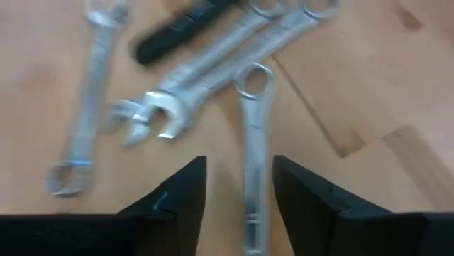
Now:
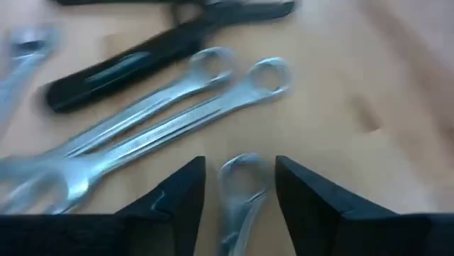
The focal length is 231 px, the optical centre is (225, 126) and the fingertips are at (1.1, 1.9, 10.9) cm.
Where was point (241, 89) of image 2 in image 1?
[298, 16]
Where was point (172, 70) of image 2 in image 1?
[234, 11]
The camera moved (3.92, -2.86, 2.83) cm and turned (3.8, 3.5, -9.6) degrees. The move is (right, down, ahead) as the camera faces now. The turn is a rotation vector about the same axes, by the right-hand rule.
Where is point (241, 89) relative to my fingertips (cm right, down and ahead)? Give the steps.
Match in image 1: (298, 16)
Lens distortion: small
With the camera's turn undone = (298, 16) rotated by (-3.8, -3.5, 9.6) degrees = (296, 48)
Parallax in x = 296 - 241 = 55 px
Pixels from centre = 296 - 225 = 71 px
Depth = (focal length * move right - pixels from centre * move ahead) / parallax = (231 * 3.92 - 71 * 2.83) / 55 = (905.52 - 200.93) / 55 = 704.59 / 55 = 12.8 cm
Right of the camera = (x - centre x) * depth / focal length = (241 - 225) * 12.8 / 231 = 0.9 cm
Down from the camera = (y - centre y) * depth / focal length = (89 - 126) * 12.8 / 231 = -2.1 cm
From the fingertips = (right, down, depth) - fingertips = (0.9, -2.1, 12.8) - (1.1, 1.9, 10.9) = (-0.2, -4.0, 1.9) cm
Between the fingers? no
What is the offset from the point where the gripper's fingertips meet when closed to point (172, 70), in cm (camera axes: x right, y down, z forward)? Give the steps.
Match in image 1: (234, 11)
Lens distortion: small
With the camera's turn undone = (234, 11) rotated by (-3.8, -3.5, 9.6) degrees = (237, 32)
Parallax in x = 237 - 172 = 65 px
Pixels from centre = 237 - 225 = 12 px
Depth = (focal length * move right - pixels from centre * move ahead) / parallax = (231 * 3.92 - 12 * 2.83) / 65 = (905.52 - 33.96) / 65 = 871.56 / 65 = 13.4 cm
Right of the camera = (x - centre x) * depth / focal length = (172 - 225) * 13.4 / 231 = -3.1 cm
Down from the camera = (y - centre y) * depth / focal length = (70 - 126) * 13.4 / 231 = -3.2 cm
From the fingertips = (right, down, depth) - fingertips = (-3.1, -3.2, 13.4) - (1.1, 1.9, 10.9) = (-4.2, -5.1, 2.5) cm
Between the fingers? no
